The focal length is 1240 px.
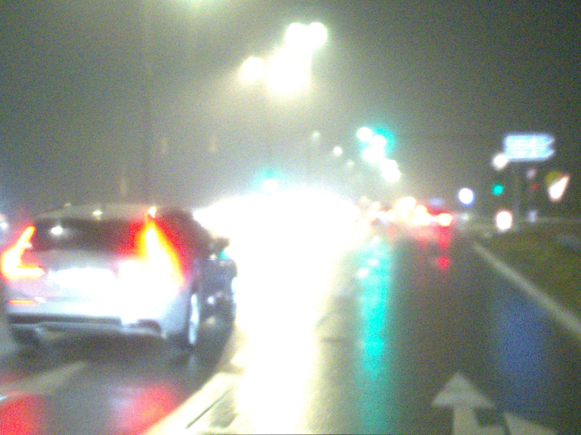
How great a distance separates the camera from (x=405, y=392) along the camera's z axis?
1015cm

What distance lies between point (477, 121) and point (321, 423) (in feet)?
200

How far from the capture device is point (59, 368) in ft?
36.5

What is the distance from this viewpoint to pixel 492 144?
68488 millimetres

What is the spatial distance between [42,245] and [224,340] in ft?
9.96

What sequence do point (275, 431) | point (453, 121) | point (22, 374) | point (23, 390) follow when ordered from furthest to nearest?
point (453, 121) > point (22, 374) > point (23, 390) > point (275, 431)

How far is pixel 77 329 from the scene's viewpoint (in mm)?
10979

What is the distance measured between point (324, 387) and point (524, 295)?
195 ft

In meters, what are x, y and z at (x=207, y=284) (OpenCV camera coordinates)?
(-0.84, 0.67, 12.65)

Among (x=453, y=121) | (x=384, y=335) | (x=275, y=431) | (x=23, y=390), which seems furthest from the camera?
(x=453, y=121)

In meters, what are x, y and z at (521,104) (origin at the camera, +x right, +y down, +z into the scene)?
(12.68, -6.13, 68.09)

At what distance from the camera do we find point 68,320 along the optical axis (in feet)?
36.2

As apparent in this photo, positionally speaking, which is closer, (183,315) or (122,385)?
(122,385)

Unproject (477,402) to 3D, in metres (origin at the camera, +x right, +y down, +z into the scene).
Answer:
(1.48, 1.45, 9.84)

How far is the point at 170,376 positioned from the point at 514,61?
59.2 m

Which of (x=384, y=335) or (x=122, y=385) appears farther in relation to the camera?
(x=384, y=335)

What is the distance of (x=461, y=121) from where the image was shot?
225 ft

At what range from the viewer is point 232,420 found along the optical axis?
8785 millimetres

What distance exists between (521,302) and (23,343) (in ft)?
194

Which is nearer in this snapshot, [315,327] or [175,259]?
[175,259]

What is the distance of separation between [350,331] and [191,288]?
12.4ft

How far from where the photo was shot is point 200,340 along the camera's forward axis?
11687mm

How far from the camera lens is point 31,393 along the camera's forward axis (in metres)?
9.66
